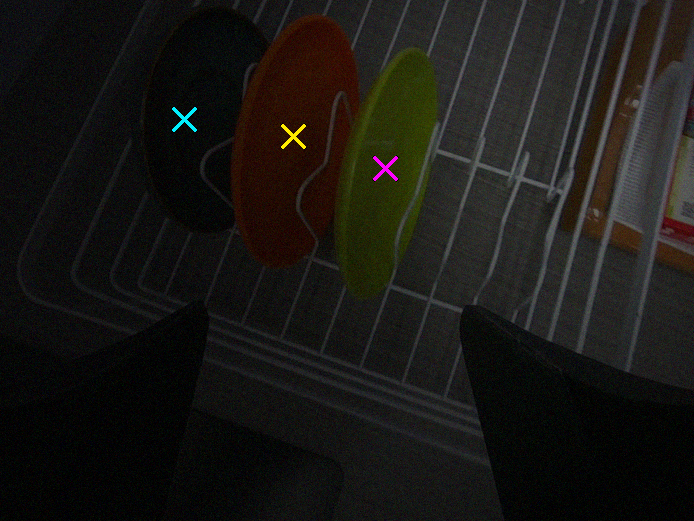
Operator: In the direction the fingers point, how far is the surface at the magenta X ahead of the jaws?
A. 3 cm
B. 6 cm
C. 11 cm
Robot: C. 11 cm
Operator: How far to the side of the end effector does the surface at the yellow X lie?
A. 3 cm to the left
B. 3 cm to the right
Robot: A. 3 cm to the left
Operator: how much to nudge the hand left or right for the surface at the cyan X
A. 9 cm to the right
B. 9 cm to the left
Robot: B. 9 cm to the left
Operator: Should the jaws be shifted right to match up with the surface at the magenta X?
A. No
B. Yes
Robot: B. Yes
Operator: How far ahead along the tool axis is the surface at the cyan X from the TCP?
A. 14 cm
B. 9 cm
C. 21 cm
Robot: A. 14 cm
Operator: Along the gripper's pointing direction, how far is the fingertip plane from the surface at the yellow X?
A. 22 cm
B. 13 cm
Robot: B. 13 cm
